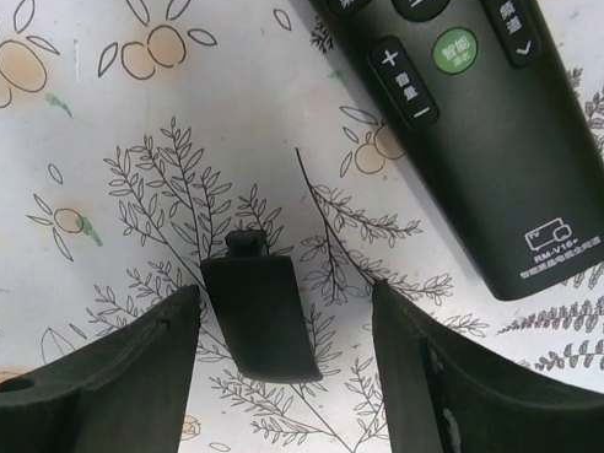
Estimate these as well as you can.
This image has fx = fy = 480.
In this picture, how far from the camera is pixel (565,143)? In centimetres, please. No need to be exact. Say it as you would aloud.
eleven centimetres

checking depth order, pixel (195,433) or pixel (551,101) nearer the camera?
pixel (551,101)

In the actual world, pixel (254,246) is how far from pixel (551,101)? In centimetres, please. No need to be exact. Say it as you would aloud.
eight centimetres

